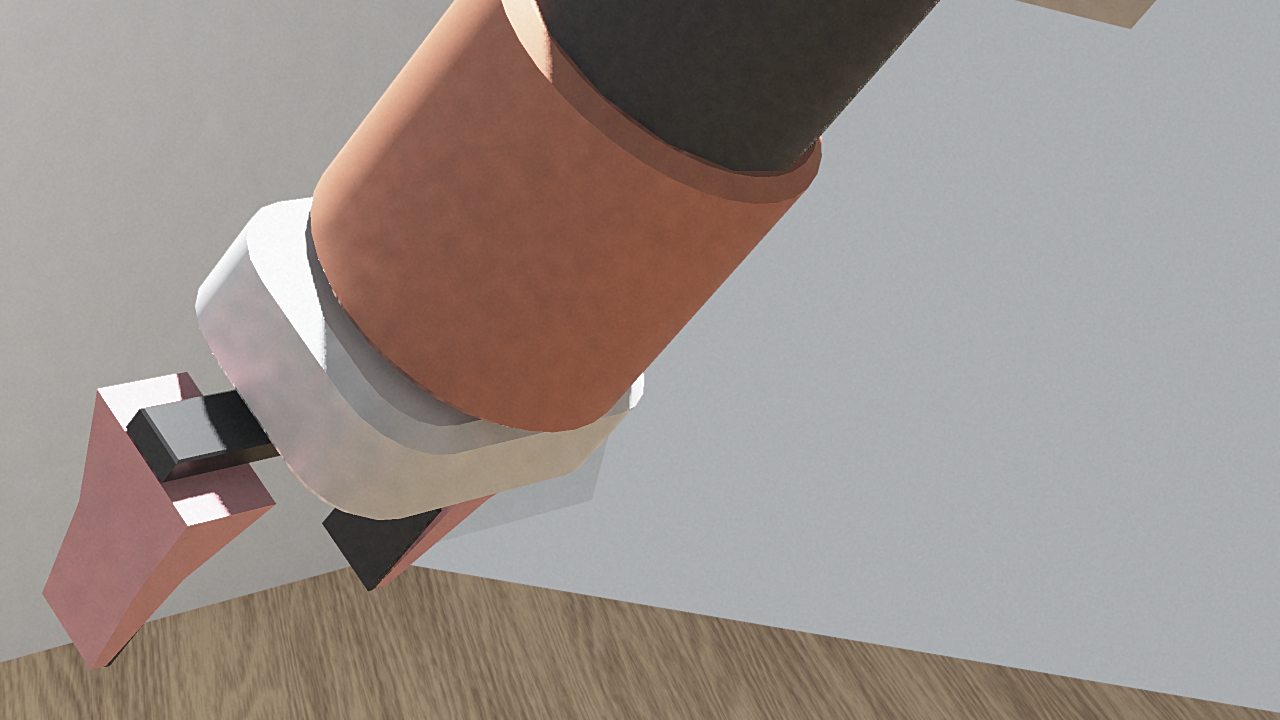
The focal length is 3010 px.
Tell me the distance between the camera and the spot at pixel (456, 430).
Answer:
approx. 0.50 metres
farther from camera: the spot at pixel (354, 142) than the spot at pixel (555, 612)? (Y/N)
Answer:
N
checking depth order, the spot at pixel (1041, 683) or the spot at pixel (221, 689) nearer the camera?
Answer:
the spot at pixel (221, 689)
Estimate the distance from the camera to the spot at pixel (27, 575).
Answer:
approx. 3.74 metres
camera to the spot at pixel (388, 423) distance pls
Answer:
approx. 0.49 metres
Between the spot at pixel (1041, 683) and the spot at pixel (27, 575), how far is it?
Answer:
approx. 1.68 metres
